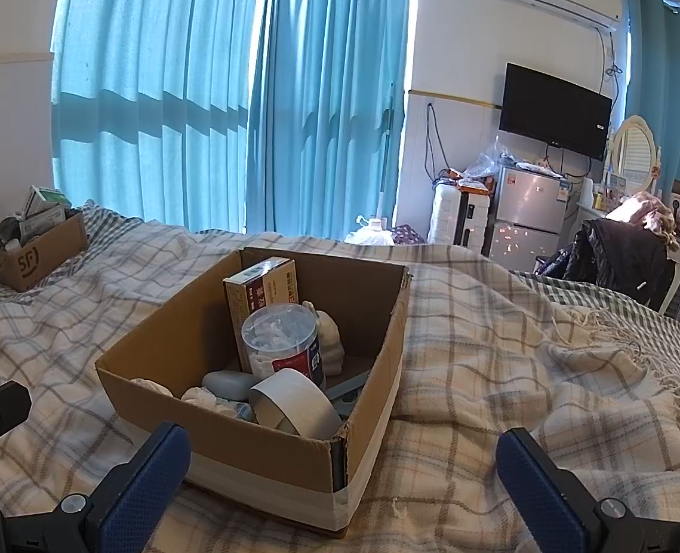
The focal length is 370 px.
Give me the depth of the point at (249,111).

7.0 feet

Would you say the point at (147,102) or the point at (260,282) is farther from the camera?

the point at (147,102)

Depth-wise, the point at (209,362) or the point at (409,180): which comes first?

the point at (209,362)

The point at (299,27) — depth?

6.6 feet

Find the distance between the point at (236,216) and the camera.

7.2 feet

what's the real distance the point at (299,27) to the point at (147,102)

4.4 feet

